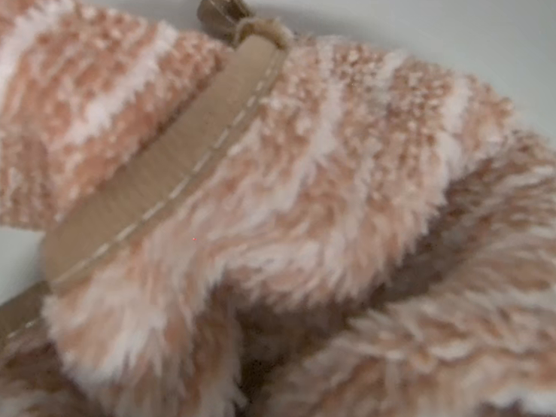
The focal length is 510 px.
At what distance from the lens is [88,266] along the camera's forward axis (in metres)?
0.08

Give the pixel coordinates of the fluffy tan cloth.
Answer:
(302, 226)

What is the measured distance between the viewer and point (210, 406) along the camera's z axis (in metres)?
0.09

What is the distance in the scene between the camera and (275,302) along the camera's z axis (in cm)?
9.8

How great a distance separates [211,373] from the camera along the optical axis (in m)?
0.09
